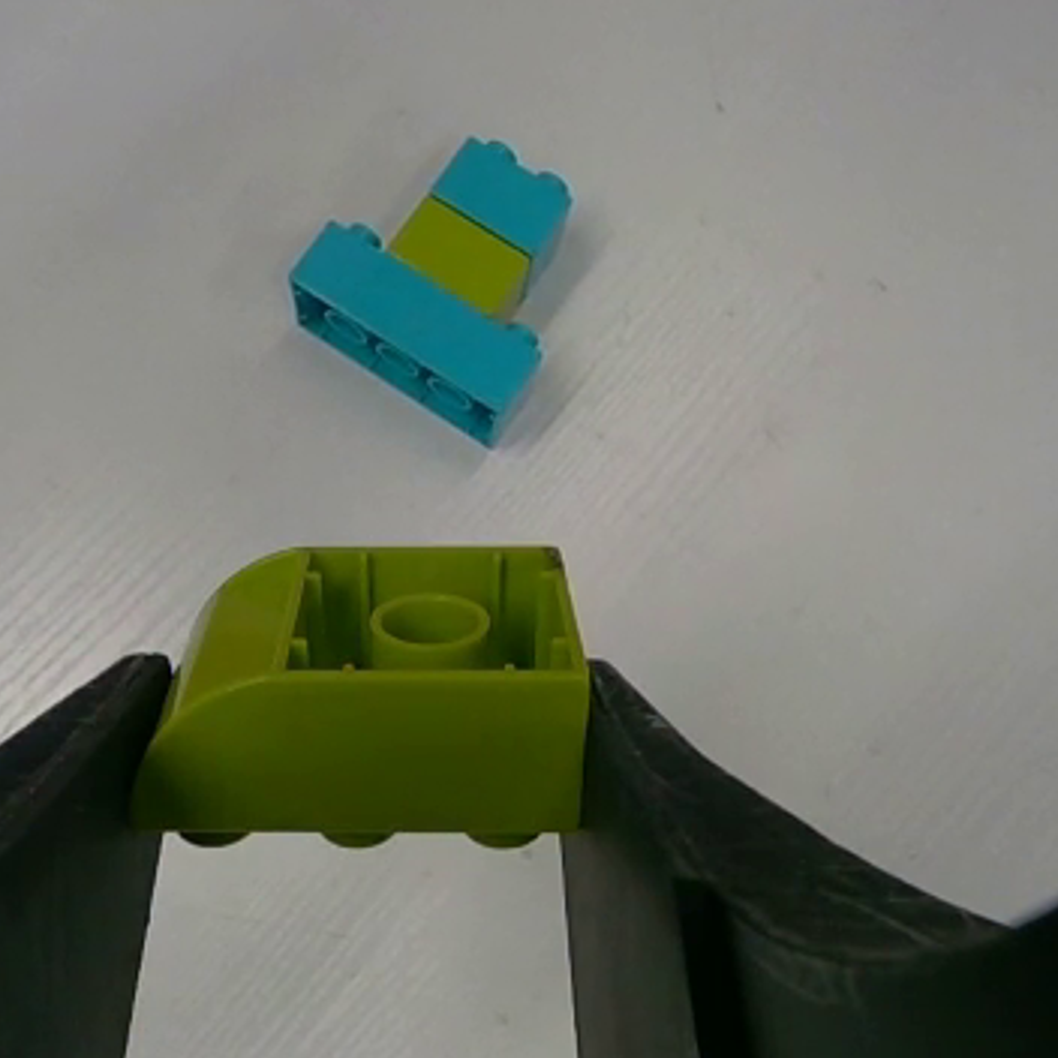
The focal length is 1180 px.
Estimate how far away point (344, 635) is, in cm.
14.1
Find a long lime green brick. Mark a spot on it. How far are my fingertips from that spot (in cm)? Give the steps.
Where the fingertips would meet: pixel (353, 687), depth ≈ 14.9 cm
Long lime green brick: pixel (365, 692), depth ≈ 11.5 cm
Forward = object depth - fingertip depth = 11.5 - 14.9 = -3.4 cm
Right of the fingertips ≈ 0.2 cm
Down from the fingertips ≈ -0.3 cm
Total distance = sqrt(forward^2 + right^2 + down^2) = sqrt((-3.4)^2 + 0.2^2 + (-0.3)^2) = 3.4 cm
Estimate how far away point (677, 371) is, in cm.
31.8
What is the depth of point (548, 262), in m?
0.318
